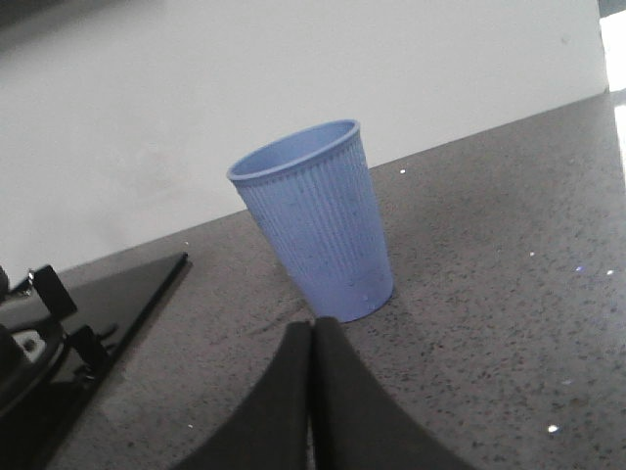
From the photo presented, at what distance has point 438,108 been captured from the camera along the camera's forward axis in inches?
20.84

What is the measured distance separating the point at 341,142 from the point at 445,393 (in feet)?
0.425

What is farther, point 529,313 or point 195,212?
point 195,212

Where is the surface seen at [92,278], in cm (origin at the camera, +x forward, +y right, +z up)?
(57.2, -26.6, -6.4)

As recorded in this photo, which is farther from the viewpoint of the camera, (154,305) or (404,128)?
(404,128)

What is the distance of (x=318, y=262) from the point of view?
26.8 centimetres

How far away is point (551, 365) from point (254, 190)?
162mm

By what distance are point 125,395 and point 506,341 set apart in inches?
9.33

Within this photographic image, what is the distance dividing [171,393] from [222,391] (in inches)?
1.55

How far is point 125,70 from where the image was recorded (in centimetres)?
54.8

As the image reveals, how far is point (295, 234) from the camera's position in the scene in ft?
0.855

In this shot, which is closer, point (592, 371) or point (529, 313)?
point (592, 371)

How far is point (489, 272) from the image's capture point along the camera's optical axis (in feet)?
0.934

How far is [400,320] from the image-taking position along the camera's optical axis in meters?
0.273

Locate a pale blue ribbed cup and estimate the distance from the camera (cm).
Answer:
(318, 230), 25.8 cm

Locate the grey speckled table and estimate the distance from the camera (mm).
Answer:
(489, 295), 265 mm

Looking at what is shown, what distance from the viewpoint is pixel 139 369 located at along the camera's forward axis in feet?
1.105

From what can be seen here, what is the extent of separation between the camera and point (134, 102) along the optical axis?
560 millimetres

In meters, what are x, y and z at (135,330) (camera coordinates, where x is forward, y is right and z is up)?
(0.393, -0.148, -0.086)
